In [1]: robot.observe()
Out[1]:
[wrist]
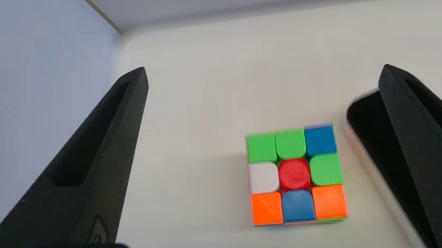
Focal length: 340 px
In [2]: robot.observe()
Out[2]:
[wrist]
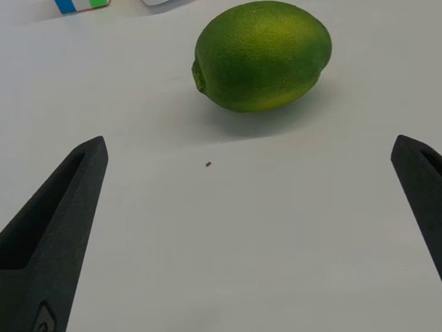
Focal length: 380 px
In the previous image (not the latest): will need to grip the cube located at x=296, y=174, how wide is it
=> 5.8 centimeters
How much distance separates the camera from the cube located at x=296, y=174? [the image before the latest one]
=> 21.1 centimeters
